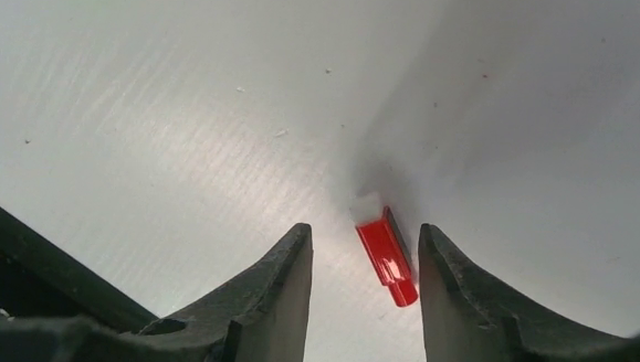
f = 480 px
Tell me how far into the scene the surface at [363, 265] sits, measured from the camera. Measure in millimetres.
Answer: ~176 mm
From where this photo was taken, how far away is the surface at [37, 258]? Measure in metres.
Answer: ~0.210 m
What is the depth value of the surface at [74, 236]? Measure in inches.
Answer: ~7.8 in
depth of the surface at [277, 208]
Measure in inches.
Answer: ~7.0 in
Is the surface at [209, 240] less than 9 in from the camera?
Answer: yes
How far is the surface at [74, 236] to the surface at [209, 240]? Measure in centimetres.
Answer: ~5.6 cm
